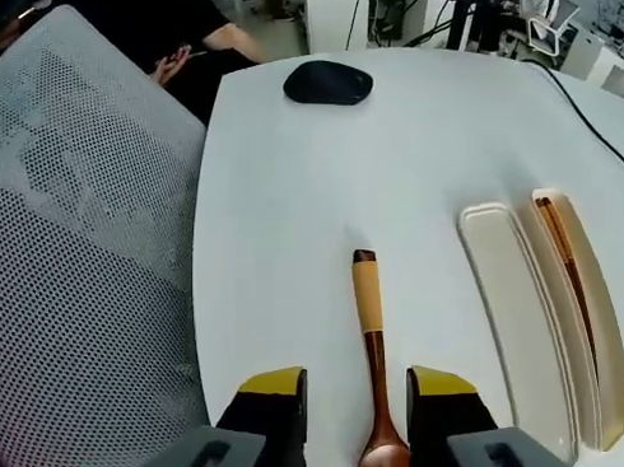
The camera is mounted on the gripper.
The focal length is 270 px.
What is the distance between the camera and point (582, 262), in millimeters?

137 millimeters

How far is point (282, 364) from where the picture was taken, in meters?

0.16 meters

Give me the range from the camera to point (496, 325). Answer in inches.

6 inches

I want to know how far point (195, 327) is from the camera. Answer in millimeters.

174 millimeters

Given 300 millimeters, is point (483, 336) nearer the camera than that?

yep

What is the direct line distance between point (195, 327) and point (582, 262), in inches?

12 inches

